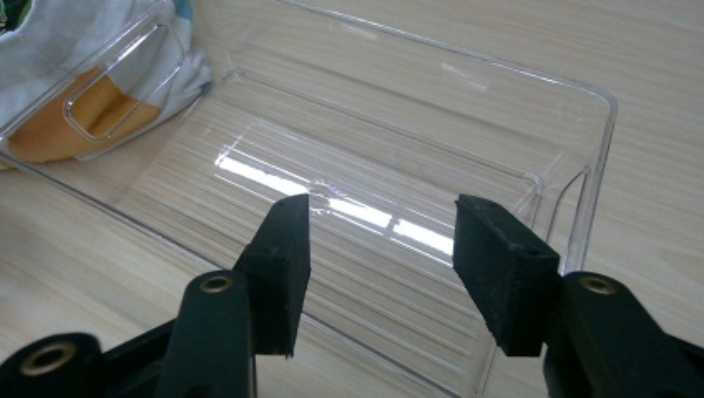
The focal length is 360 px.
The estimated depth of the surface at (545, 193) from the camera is 23.4 centimeters.
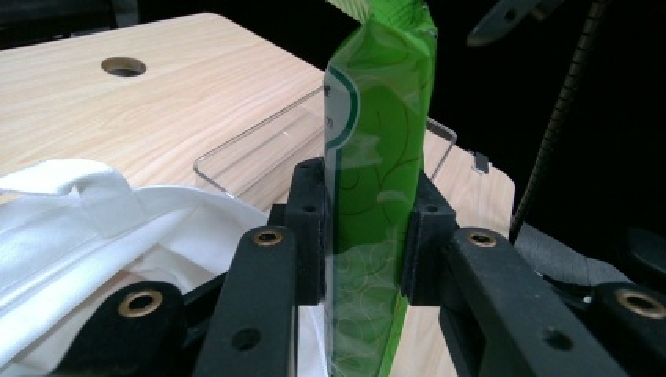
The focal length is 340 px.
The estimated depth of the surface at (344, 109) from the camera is 7.4 centimeters.
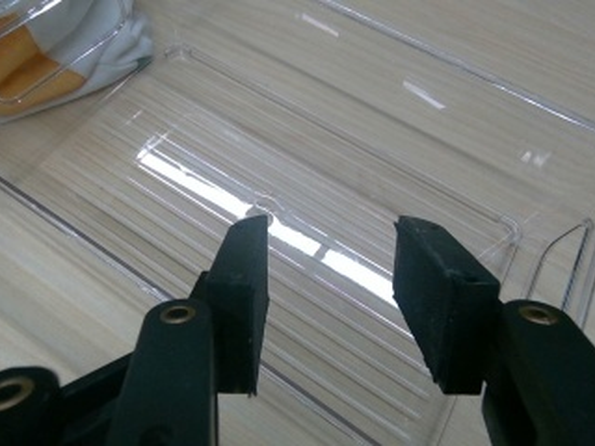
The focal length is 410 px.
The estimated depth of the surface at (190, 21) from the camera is 29.4 centimeters.
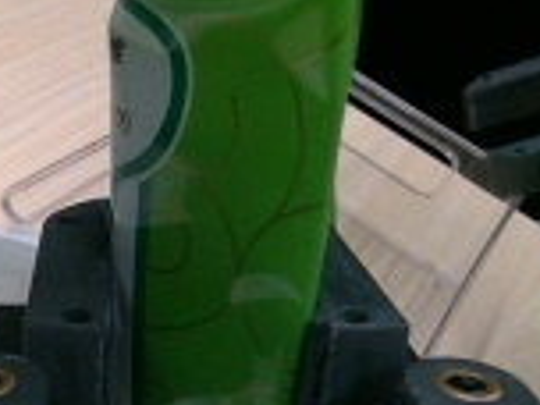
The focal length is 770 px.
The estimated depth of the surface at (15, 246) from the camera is 21.2 centimeters.
